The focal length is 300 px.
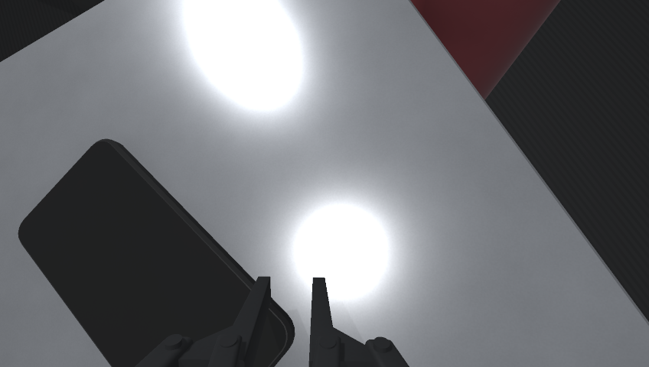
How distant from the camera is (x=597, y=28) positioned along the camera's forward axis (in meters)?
0.99

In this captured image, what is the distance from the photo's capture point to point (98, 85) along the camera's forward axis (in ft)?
0.58

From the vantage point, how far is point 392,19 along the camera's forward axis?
0.16 metres

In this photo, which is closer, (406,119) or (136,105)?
(406,119)

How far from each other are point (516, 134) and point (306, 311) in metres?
1.06

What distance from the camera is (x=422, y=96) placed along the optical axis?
0.476 ft

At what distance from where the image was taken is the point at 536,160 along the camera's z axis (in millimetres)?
938

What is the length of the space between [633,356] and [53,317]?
254 millimetres

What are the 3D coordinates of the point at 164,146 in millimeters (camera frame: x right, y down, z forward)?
(-85, -20, 162)

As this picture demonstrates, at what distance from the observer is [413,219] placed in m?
0.13

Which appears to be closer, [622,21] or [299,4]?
[299,4]

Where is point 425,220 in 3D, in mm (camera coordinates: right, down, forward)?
(44, 16, 134)

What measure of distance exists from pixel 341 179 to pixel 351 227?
0.076 feet

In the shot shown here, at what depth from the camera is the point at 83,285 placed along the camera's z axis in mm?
144

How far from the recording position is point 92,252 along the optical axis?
147mm

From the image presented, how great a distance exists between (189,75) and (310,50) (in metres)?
0.07

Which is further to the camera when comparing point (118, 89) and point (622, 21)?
point (622, 21)

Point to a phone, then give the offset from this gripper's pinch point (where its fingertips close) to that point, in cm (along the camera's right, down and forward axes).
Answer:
(138,261), offset (-7.3, -0.7, 1.7)
